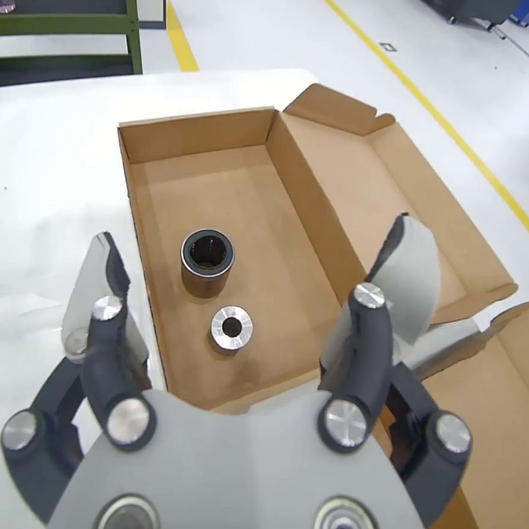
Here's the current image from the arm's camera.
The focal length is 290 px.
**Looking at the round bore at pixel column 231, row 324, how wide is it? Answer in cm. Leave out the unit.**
3.8

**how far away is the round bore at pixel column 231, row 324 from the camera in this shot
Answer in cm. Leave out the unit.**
26.7

